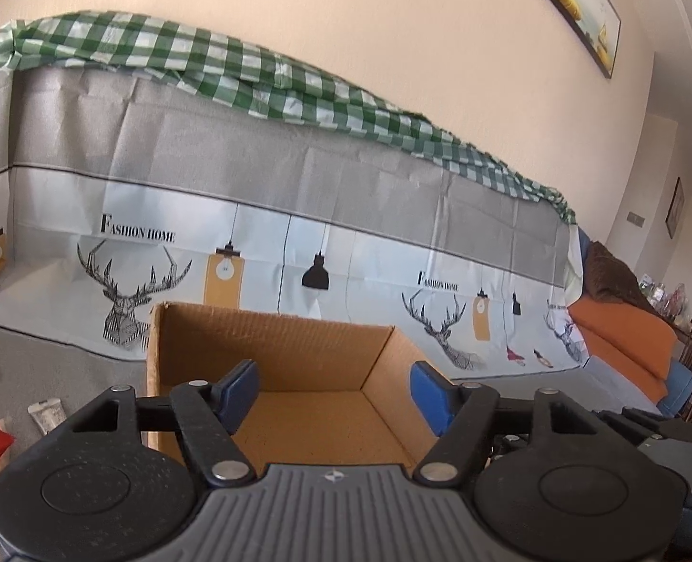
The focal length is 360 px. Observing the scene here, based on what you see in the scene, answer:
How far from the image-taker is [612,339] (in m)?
0.971

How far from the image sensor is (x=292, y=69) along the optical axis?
0.547 meters

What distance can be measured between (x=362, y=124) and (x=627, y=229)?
282.6cm

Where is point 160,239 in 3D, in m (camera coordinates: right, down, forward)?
(-0.295, -0.066, 0.509)

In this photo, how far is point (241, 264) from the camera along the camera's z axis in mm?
571

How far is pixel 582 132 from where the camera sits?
3.893ft

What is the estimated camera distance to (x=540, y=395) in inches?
3.56

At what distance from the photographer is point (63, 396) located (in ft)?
0.868

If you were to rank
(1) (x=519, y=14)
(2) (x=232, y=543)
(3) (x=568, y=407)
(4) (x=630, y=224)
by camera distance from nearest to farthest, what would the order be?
(2) (x=232, y=543) < (3) (x=568, y=407) < (1) (x=519, y=14) < (4) (x=630, y=224)

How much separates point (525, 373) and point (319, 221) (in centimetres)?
61.7

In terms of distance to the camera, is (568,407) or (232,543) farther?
(568,407)

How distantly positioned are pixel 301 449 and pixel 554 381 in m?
0.762

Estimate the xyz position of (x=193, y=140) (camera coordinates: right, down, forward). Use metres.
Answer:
(-0.240, -0.224, 0.494)

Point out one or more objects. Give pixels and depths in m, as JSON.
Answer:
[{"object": "silver sachet", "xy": [47, 414], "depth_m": 0.233}, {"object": "open cardboard box", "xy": [276, 345], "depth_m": 0.365}]

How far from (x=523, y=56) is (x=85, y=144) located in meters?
1.241

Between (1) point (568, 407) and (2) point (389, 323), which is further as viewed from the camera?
(2) point (389, 323)

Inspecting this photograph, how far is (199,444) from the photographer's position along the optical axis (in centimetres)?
6.6

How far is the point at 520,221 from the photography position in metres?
0.944
